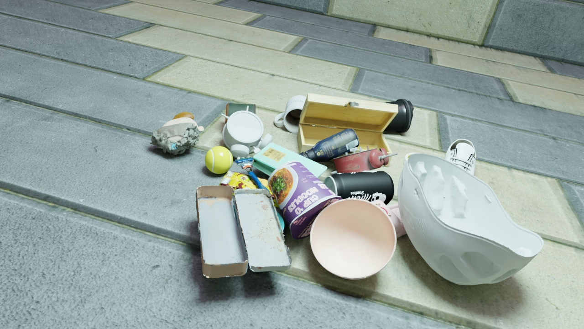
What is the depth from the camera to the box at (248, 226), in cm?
74.8
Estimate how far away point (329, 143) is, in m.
1.037
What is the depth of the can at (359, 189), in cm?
94.6
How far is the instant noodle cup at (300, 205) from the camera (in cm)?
82.8
